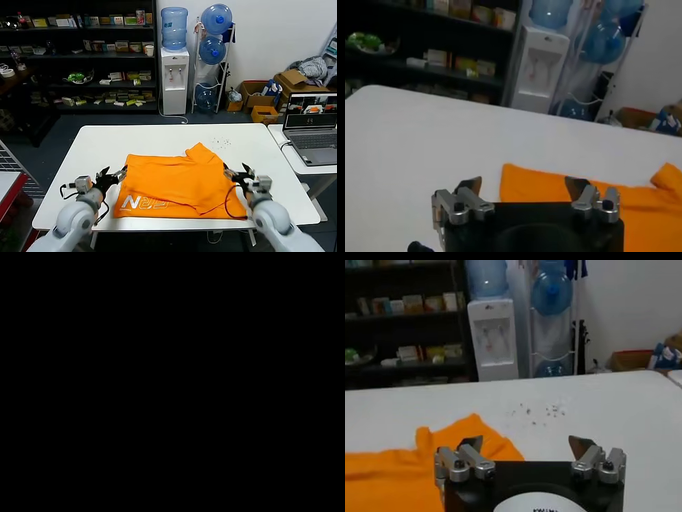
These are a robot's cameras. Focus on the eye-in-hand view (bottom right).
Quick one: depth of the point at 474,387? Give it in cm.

About 57.8 cm

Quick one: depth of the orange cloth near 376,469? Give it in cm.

About 34.7 cm

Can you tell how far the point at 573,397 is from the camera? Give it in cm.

About 49.1 cm

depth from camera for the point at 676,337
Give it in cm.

About 177.6 cm

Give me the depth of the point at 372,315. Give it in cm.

About 170.8 cm

